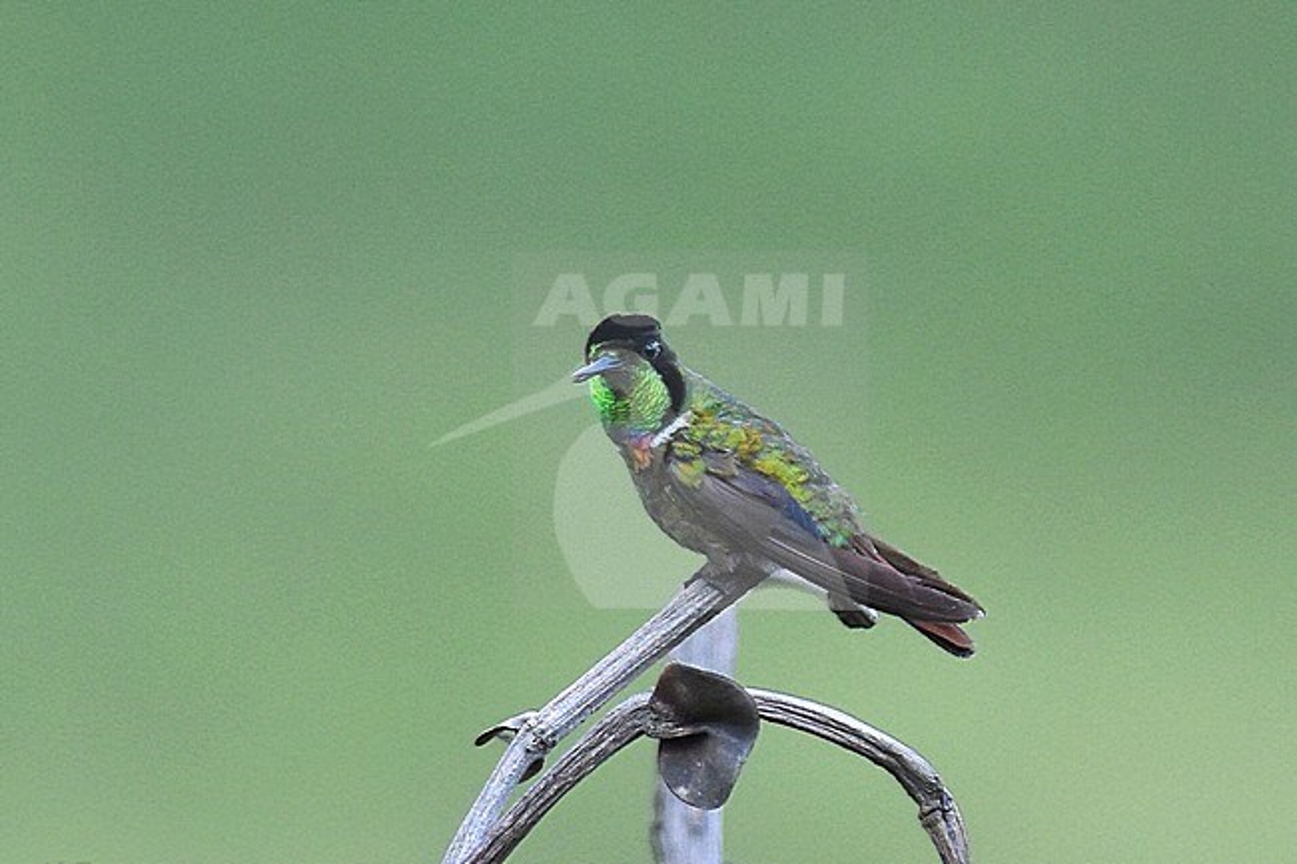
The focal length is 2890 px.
Operator: Work out how far the hummingbird at 753,487 is from the camera's viewpoint. (Unit: cm) Round it.
Robot: 52
Operator: distance camera pixel 763,394
(Unit: cm) Round it.
Robot: 55
Operator: Pixel 739,310 is how far from pixel 715,553? (Unit: cm) Round it.
Robot: 6
Operator: Please report the distance between the lens and pixel 617,334. (Unit: cm) Round it.
Robot: 52
Operator: What's the distance to pixel 715,553 from the camera position? (Unit: cm) Round it.
Robot: 52
